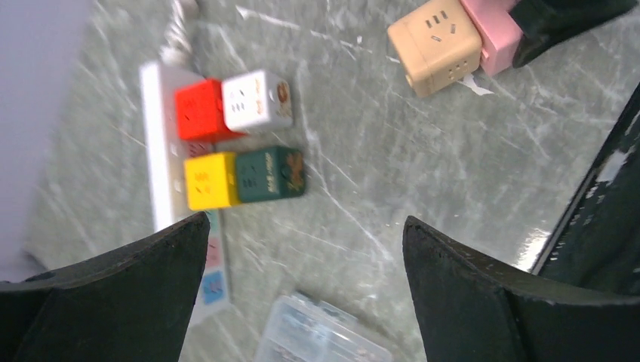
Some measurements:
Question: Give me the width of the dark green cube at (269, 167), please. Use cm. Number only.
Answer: 7.6

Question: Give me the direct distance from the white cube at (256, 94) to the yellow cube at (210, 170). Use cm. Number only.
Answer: 9.6

